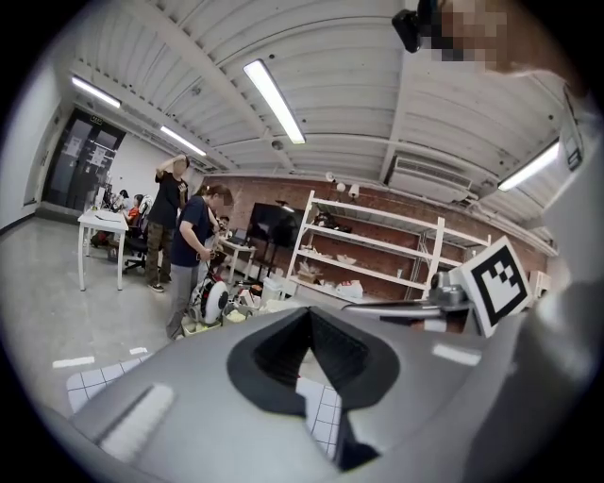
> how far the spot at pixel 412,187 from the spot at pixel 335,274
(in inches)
80.8
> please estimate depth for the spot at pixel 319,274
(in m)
2.084
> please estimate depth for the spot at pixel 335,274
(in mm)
2511
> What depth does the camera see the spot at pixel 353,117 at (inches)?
57.3
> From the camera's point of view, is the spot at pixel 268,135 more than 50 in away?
yes
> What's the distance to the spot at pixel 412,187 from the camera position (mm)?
2001
